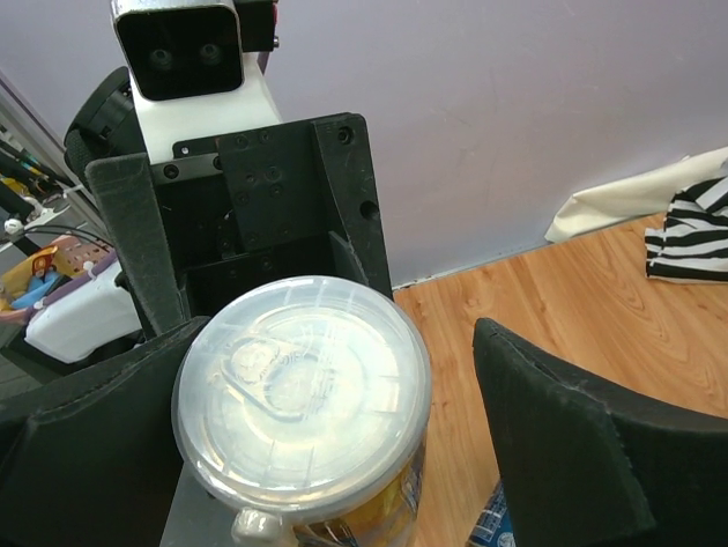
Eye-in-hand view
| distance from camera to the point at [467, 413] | 573 mm |
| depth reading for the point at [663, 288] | 604 mm |
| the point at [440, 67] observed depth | 557 mm |
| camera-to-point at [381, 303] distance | 123 mm |
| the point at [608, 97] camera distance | 612 mm |
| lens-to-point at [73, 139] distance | 224 mm |
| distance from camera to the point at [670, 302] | 587 mm |
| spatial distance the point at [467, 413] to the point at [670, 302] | 306 mm |
